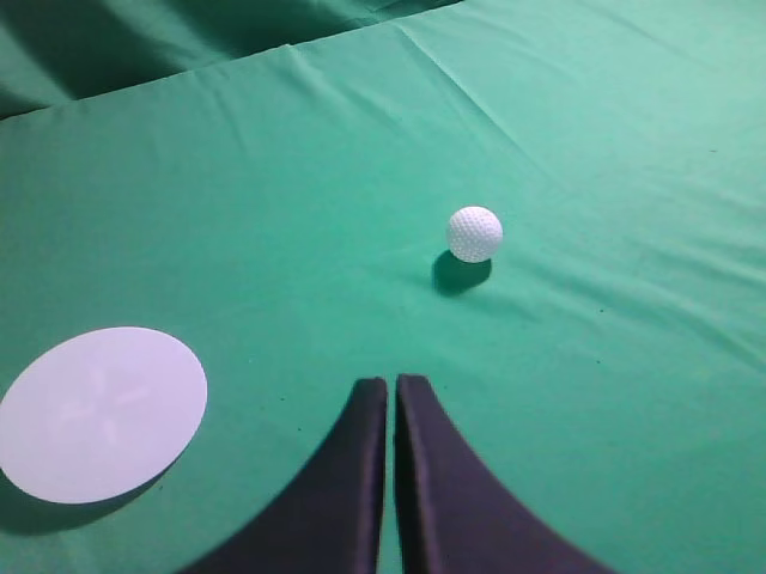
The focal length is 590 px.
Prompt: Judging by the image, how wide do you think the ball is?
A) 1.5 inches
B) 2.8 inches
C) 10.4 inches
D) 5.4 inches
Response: A

